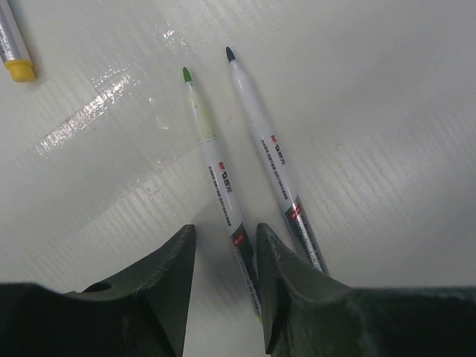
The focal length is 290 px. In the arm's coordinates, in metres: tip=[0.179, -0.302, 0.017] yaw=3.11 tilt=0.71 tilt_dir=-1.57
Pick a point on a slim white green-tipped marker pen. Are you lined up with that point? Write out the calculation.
Slim white green-tipped marker pen: pixel (227, 201)
Spot straight below the gripper: (225, 229)
Offset right in the picture ≈ 0.002 m
Offset up in the picture ≈ 0.015 m
Picture right, in the arm's axes = (cos(yaw), sin(yaw)) = (cos(3.11), sin(3.11)) = (-1.000, 0.032)
Picture up, in the arm's axes = (-sin(yaw), cos(yaw)) = (-0.032, -1.000)
Move = offset right × picture right + offset up × picture up = 0.002 × (-1.000, 0.032) + 0.015 × (-0.032, -1.000) = (-0.002, -0.015) m
Goal = tip + move = (0.179, -0.302) + (-0.002, -0.015) = (0.177, -0.317) m
Distance to move = √((-0.002)² + (-0.015)²) = 0.015 m
Lined up (within 0.02 m)? 0.015 < 0.02, so yes
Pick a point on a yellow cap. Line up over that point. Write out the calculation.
Yellow cap: pixel (20, 68)
Spot straight below the gripper: (225, 229)
Offset right in the picture ≈ -0.094 m
Offset up in the picture ≈ 0.078 m
Picture right, in the arm's axes = (cos(yaw), sin(yaw)) = (cos(3.11), sin(3.11)) = (-1.000, 0.032)
Picture up, in the arm's axes = (-sin(yaw), cos(yaw)) = (-0.032, -1.000)
Move = offset right × picture right + offset up × picture up = -0.094 × (-1.000, 0.032) + 0.078 × (-0.032, -1.000) = (0.092, -0.081) m
Goal = tip + move = (0.179, -0.302) + (0.092, -0.081) = (0.271, -0.383) m
Distance to move = √(0.092² + (-0.081)²) = 0.123 m
Lined up to begin with (within 0.02 m)? 0.123 ≥ 0.02, so no
